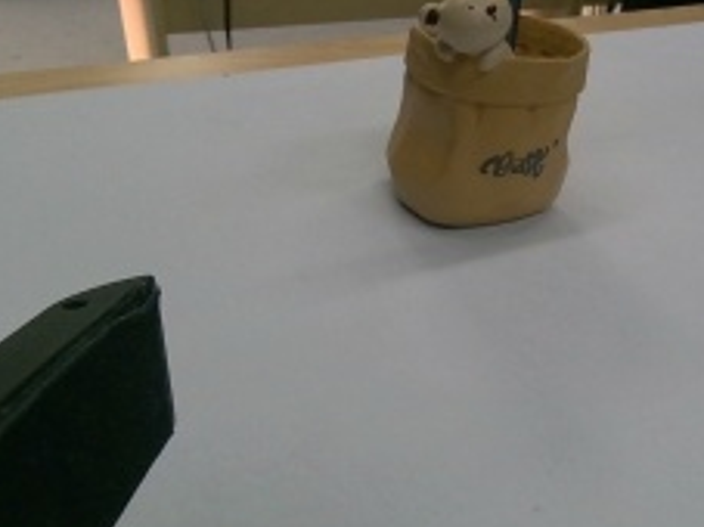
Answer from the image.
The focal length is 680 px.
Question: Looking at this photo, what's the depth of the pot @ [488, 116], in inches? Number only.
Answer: 11

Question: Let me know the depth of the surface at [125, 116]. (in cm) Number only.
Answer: 39

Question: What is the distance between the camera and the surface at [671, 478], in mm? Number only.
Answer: 191

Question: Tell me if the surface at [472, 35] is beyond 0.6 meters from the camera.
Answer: no

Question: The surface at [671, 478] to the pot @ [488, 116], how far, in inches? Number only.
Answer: 6

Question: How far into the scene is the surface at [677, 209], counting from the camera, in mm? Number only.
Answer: 321

